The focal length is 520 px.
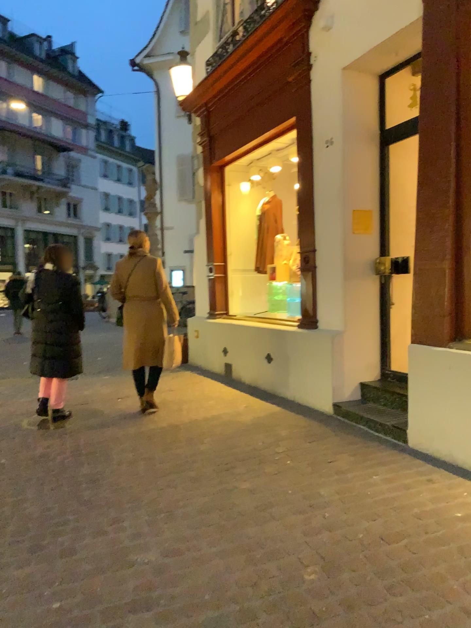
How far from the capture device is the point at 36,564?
231 cm

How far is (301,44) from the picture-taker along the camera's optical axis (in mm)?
4965

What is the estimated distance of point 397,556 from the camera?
86.0 inches

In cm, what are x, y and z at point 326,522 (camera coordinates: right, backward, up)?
(44, -251, -104)

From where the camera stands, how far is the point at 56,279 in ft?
15.2

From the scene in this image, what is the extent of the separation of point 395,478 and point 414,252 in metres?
1.44

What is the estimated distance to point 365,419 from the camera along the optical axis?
4055 mm

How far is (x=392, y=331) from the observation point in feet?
15.2

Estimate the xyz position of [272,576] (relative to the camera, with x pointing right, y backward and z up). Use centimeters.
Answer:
(15, -210, -109)

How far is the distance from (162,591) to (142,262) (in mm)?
3189

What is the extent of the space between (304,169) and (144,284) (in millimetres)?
1868

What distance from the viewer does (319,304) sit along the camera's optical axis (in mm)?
4820

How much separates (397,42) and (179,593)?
3.92 meters

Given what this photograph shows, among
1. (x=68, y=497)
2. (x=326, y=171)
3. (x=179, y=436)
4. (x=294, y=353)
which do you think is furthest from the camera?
(x=294, y=353)

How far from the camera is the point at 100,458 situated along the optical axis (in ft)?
11.9

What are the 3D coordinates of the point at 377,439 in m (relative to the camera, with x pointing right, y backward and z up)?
(1.01, -3.66, -0.93)

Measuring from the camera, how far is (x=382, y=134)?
4578mm

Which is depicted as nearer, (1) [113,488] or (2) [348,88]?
(1) [113,488]

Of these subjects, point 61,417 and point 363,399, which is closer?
point 363,399

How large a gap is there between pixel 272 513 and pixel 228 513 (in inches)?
9.0

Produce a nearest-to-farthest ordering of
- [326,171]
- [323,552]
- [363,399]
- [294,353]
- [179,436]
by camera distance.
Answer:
1. [323,552]
2. [179,436]
3. [363,399]
4. [326,171]
5. [294,353]

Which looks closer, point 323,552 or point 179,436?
point 323,552

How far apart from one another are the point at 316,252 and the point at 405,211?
854 millimetres
